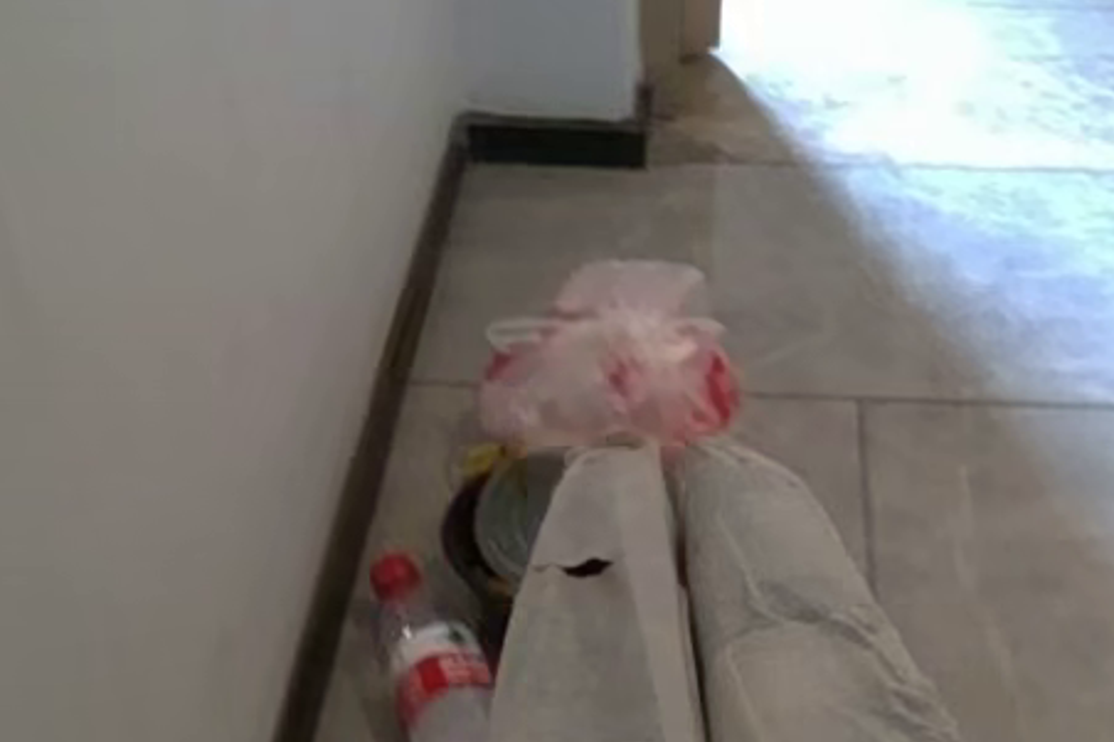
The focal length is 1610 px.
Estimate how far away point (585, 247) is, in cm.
144.3
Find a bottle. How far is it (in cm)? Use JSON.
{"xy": [435, 659], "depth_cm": 99.1}
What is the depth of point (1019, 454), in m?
1.21
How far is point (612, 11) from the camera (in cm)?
146.2
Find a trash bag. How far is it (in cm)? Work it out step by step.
Location: (609, 368)
Opposite edges: (491, 361), (722, 348)
Size in pixels = sqrt((722 - 491)^2 + (361 - 348)^2) = 231 px
Physical size: about 17.0 cm
Distance = focal length * physical size / size in pixels = 1610 * 17.0 / 231 = 118.5 cm
